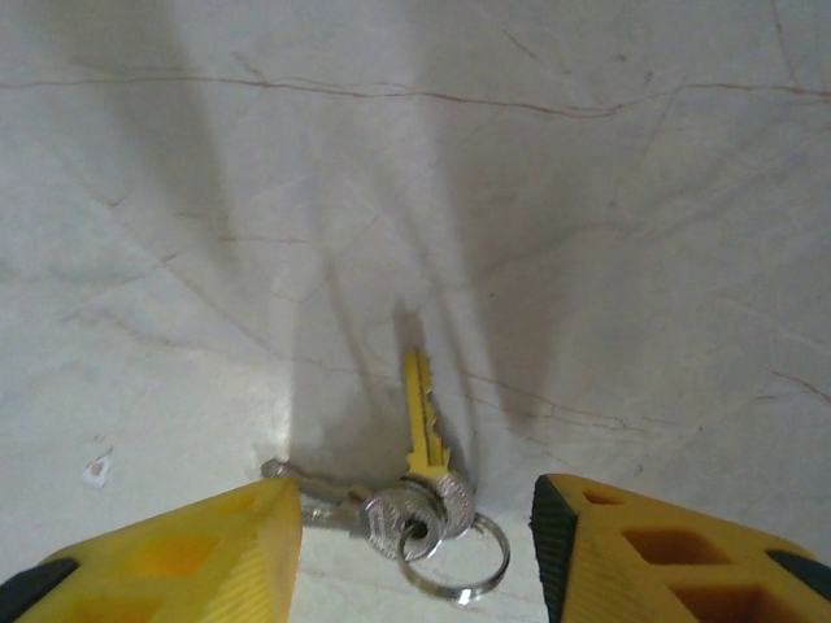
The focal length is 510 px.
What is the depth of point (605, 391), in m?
0.093
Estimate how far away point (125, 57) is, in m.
0.094
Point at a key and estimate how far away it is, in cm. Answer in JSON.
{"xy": [429, 461], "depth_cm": 9.9}
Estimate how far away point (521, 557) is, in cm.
10.2
